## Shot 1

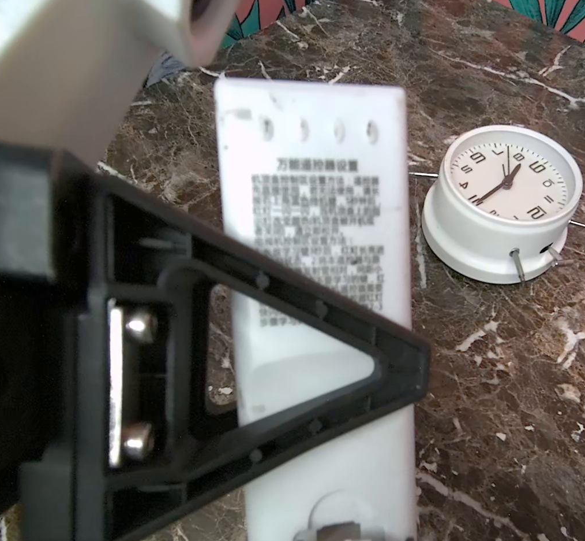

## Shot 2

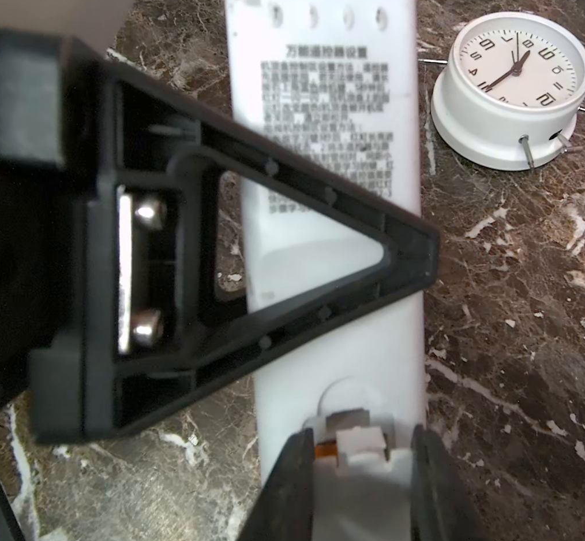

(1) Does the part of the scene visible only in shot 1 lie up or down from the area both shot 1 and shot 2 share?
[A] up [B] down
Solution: A
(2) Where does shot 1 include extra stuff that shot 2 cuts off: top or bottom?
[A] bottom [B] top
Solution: B
